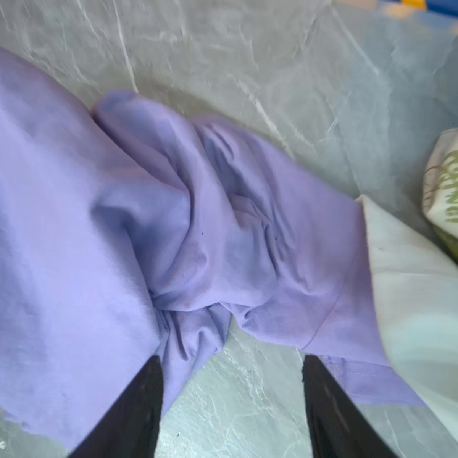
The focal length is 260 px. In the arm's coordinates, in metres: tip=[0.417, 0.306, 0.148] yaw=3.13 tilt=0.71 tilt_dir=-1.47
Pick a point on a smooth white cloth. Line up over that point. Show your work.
Smooth white cloth: at (430, 317)
Where the gripper would land: (244, 326)
Gap right in the picture ≈ 0.104 m
Gap up in the picture ≈ 0.012 m
Picture right, in the arm's axes = (cos(yaw), sin(yaw)) = (cos(3.13), sin(3.13)) = (-1.000, 0.012)
Picture up, in the arm's axes = (-sin(yaw), cos(yaw)) = (-0.012, -1.000)
Move = gap right × picture right + gap up × picture up = 0.104 × (-1.000, 0.012) + 0.012 × (-0.012, -1.000) = (-0.104, -0.011) m
Target = tip + move = (0.417, 0.306) + (-0.104, -0.011) = (0.313, 0.295) m
Length of the move = √((-0.104)² + (-0.011)²) = 0.105 m
Already lined up (within 0.02 m)? 0.105 ≥ 0.02, so no
